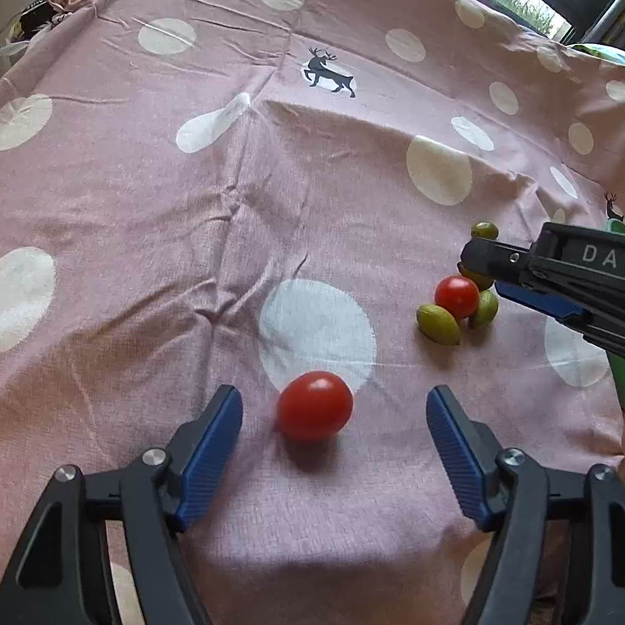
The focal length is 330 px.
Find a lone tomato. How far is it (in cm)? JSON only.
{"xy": [316, 405], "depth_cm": 12.4}
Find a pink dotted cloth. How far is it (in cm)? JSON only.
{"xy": [122, 223], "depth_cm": 16.0}
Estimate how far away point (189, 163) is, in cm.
18.8
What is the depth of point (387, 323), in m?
0.19
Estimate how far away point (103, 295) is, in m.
0.12
